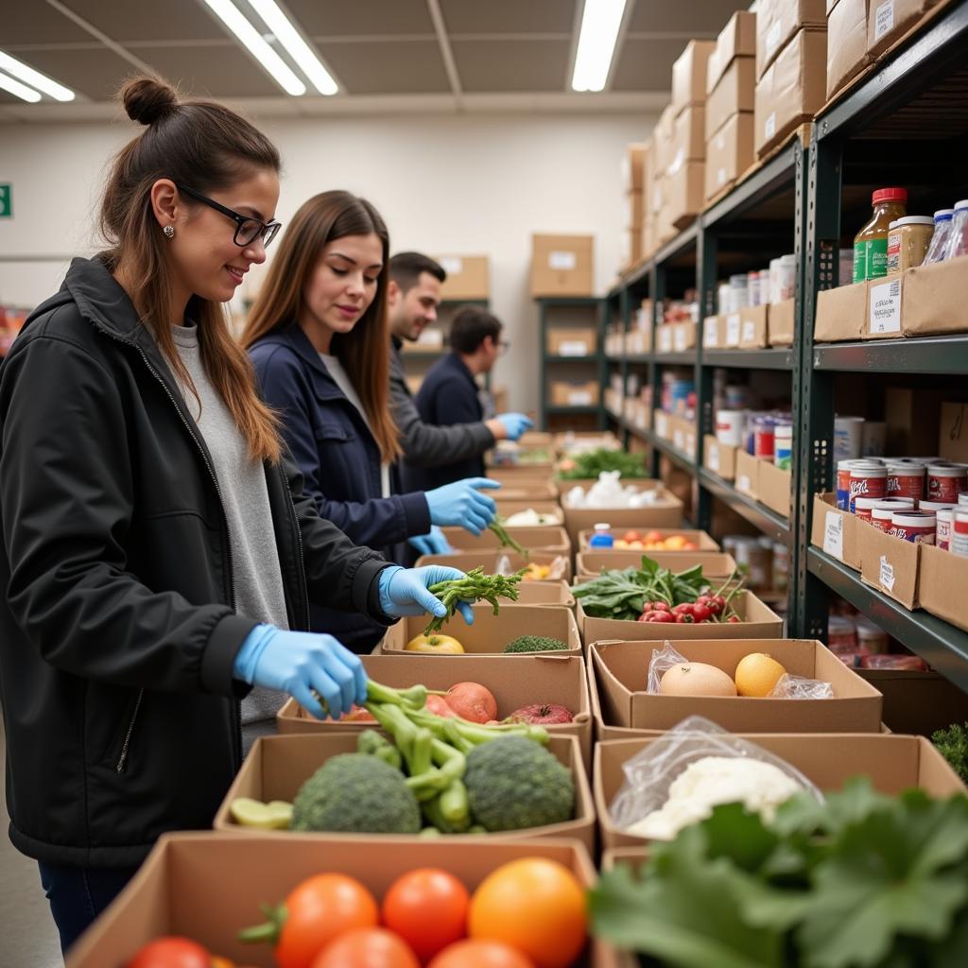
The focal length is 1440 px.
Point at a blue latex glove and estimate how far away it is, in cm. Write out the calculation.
Location: (303, 668)
Endpoints: (241, 648), (365, 690)
Size in the image = √((365 − 241)² + (690 − 648)²) = 131 px
Real size ≈ 15.7 cm
Distance from the camera = focal length × real size / size in the image = 1440 × 15.7 / 131 = 172.6 cm
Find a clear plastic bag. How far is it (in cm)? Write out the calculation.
Location: (681, 757)
Endpoints: (609, 805), (779, 757)
Size in the image = √((779 − 609)² + (805 − 757)²) = 177 px
Real size ≈ 21.1 cm
Distance from the camera = focal length × real size / size in the image = 1440 × 21.1 / 177 = 171.7 cm
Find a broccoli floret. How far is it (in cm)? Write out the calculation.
Location: (356, 799)
Endpoints: (296, 797), (416, 800)
Size in the image = √((416 − 296)² + (800 − 797)²) = 120 px
Real size ≈ 13.0 cm
Distance from the camera = focal length × real size / size in the image = 1440 × 13.0 / 120 = 156.0 cm
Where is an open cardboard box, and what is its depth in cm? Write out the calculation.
Location: (314, 751)
Endpoints: (235, 776), (590, 800)
Size in the image = √((590 − 235)² + (800 − 776)²) = 356 px
Real size ≈ 43.1 cm
Distance from the camera = focal length × real size / size in the image = 1440 × 43.1 / 356 = 174.3 cm
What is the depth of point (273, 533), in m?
2.114
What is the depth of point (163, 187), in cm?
190.3
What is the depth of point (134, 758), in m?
1.834
